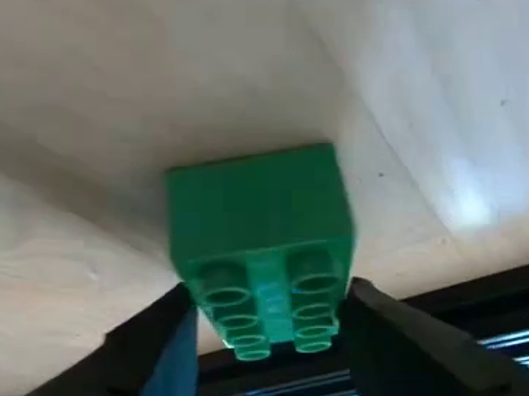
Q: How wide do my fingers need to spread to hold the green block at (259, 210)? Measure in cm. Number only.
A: 3.1
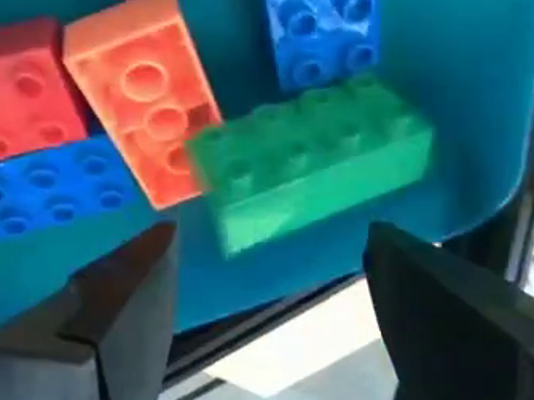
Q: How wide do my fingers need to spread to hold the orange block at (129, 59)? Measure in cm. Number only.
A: 3.1
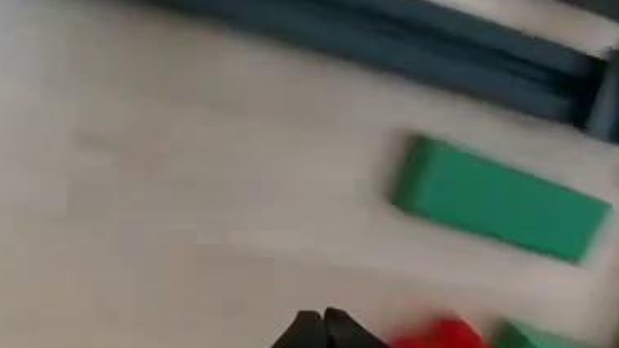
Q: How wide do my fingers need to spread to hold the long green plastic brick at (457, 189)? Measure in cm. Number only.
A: 2.2
